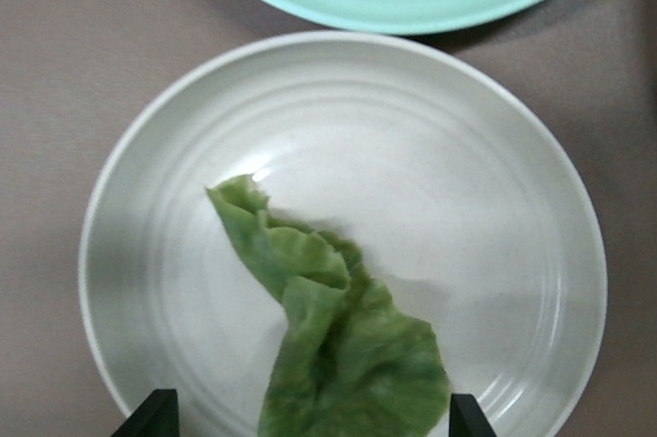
Q1. Find the left/right offset of the beige plate at (482, 211) relative to the tips of the gripper.
A. left 6.4 cm B. right 6.4 cm
A1. B.

Q2. How far does the camera sit from the beige plate at (482, 211)?
A. 17.6 cm B. 31.5 cm
A2. A.

